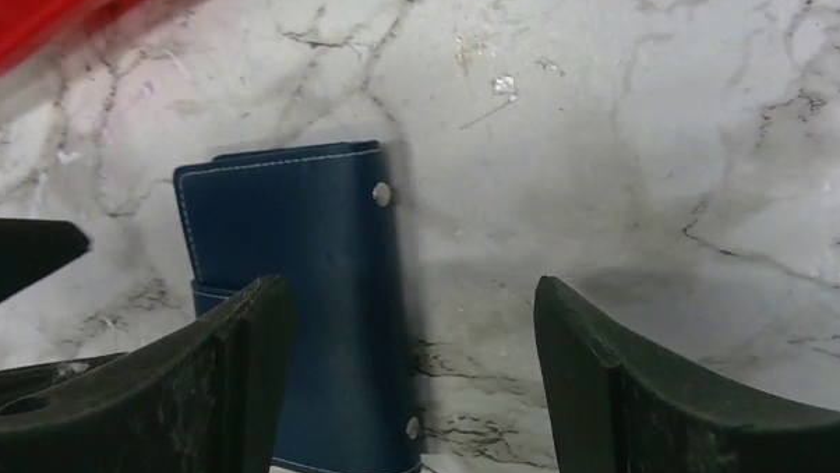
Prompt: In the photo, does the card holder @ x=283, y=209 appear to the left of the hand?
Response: Yes.

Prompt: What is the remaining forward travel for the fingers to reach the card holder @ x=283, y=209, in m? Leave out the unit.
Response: 0.038

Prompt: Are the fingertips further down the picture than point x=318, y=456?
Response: No.

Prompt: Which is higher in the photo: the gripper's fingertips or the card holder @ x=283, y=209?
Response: The card holder @ x=283, y=209.

